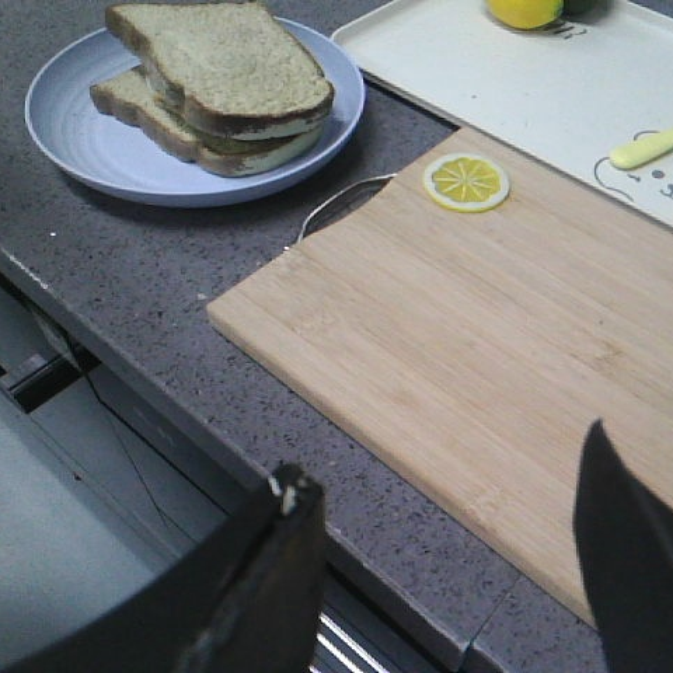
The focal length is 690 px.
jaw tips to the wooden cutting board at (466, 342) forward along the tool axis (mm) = 250
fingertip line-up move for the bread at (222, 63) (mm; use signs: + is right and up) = (-144, 68)
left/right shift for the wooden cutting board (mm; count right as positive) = 14
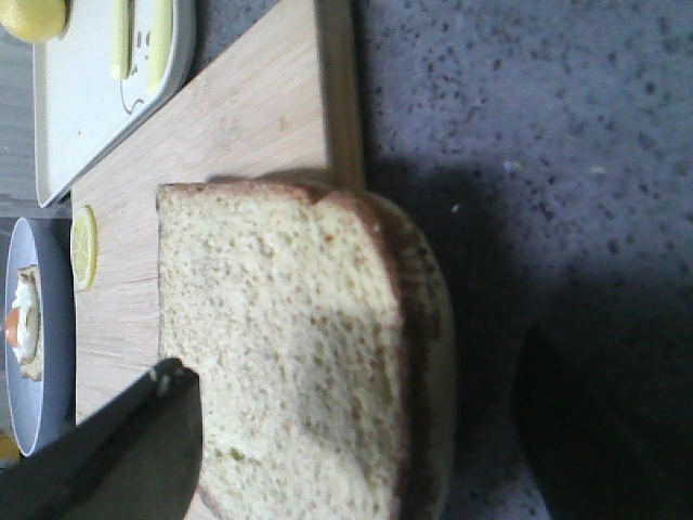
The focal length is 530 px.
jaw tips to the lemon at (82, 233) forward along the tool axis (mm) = 254
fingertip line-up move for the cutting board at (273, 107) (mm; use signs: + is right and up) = (-29, 51)
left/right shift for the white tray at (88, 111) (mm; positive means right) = -212
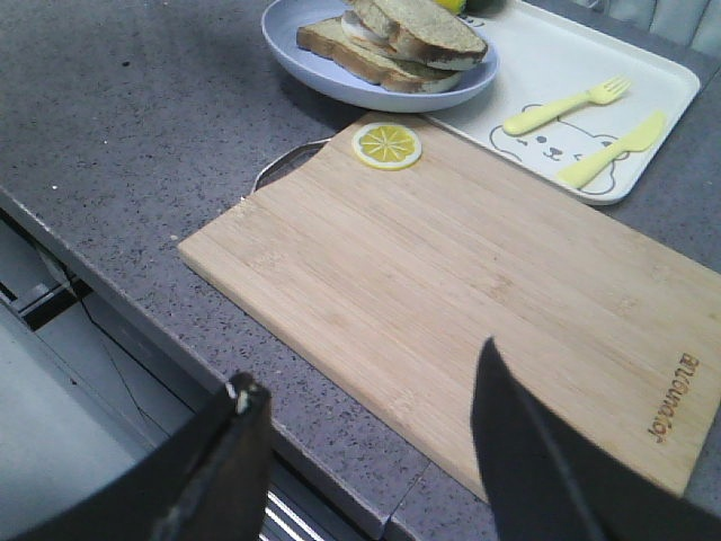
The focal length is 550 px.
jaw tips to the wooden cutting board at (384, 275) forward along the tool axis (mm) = 249
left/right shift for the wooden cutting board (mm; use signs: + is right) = 14
